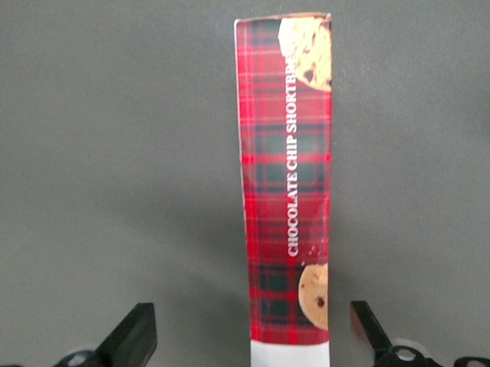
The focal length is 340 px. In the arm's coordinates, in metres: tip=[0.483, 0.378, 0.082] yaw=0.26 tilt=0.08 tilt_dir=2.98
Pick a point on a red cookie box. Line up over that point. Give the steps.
Red cookie box: pixel (287, 192)
Spot straight below the gripper: (255, 283)
Error right in the image ≈ 0.018 m
Error up in the image ≈ 0.051 m
Image right, in the arm's axes = (cos(yaw), sin(yaw)) = (cos(0.26), sin(0.26)) = (0.966, 0.257)
Image up, in the arm's axes = (-sin(yaw), cos(yaw)) = (-0.257, 0.966)
Move = error right × image right + error up × image up = 0.018 × (0.966, 0.257) + 0.051 × (-0.257, 0.966) = (0.004, 0.054) m
New position = tip + move = (0.483, 0.378) + (0.004, 0.054) = (0.487, 0.432) m
Distance to move = √(0.004² + 0.054²) = 0.054 m
Lined up to begin with (within 0.02 m)? 0.054 ≥ 0.02, so no
